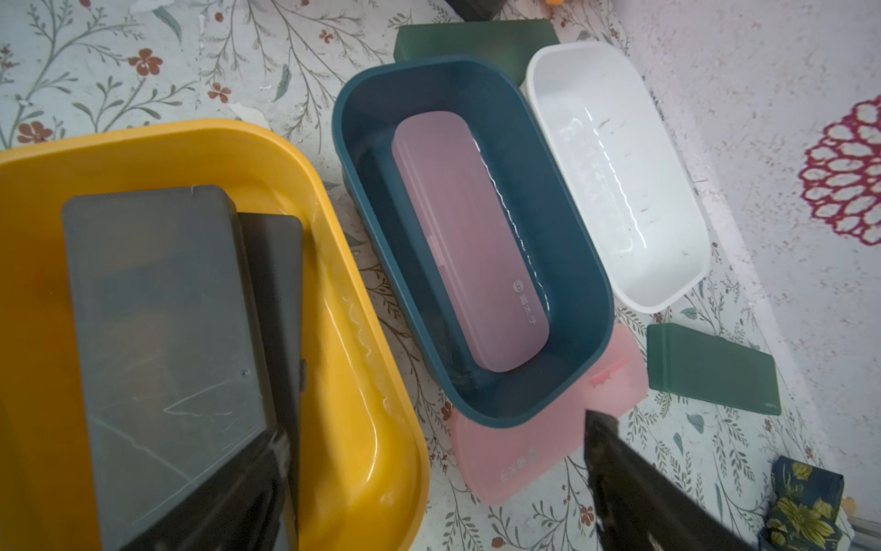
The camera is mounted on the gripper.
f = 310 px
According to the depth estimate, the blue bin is 10.4 in from the camera.
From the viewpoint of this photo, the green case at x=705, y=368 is 13.6 in away.
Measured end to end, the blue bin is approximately 9.7 in.
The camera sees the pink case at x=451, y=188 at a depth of 10.5 in.
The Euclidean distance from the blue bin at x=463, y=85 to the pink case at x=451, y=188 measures 3.3 in.
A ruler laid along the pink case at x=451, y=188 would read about 8.6 in.
